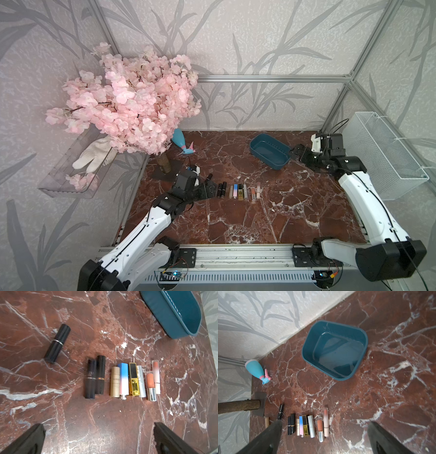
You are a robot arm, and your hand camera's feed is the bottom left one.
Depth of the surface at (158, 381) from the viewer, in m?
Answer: 0.337 m
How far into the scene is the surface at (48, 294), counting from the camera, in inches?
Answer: 8.4 in
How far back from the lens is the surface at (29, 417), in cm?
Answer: 17.7 cm
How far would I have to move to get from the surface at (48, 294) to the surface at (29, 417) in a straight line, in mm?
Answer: 224 mm
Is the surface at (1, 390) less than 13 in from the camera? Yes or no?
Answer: yes
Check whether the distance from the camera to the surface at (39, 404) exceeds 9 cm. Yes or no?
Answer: yes
